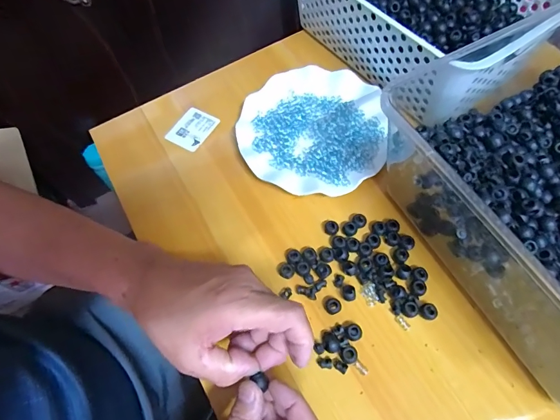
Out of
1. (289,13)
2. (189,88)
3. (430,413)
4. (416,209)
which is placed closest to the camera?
(430,413)

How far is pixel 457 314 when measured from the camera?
0.347 meters

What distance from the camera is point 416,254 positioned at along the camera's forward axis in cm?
37.9

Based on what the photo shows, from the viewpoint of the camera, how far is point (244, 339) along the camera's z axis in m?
0.293

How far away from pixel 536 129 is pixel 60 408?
516 mm

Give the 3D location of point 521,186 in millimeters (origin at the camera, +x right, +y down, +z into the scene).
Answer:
(224, -22, 341)

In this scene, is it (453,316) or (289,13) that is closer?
(453,316)

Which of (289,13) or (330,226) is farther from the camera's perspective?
(289,13)

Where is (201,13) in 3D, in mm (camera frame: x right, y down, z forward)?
(-167, -418, 780)

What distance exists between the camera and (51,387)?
0.289 metres

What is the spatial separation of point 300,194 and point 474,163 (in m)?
0.171

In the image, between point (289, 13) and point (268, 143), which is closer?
point (268, 143)

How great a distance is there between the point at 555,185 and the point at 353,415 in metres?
0.291

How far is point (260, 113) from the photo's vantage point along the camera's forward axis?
0.462 metres

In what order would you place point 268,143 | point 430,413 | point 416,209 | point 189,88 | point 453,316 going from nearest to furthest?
point 430,413 < point 453,316 < point 416,209 < point 268,143 < point 189,88

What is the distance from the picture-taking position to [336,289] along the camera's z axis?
36.8 centimetres

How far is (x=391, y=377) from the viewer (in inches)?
12.93

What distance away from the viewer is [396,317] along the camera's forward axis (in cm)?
35.2

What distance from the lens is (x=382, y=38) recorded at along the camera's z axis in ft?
1.340

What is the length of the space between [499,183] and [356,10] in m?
0.242

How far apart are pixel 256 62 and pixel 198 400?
45.1cm

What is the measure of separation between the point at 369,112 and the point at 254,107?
14.2 centimetres

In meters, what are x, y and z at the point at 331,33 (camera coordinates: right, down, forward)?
(0.068, -0.232, 0.485)
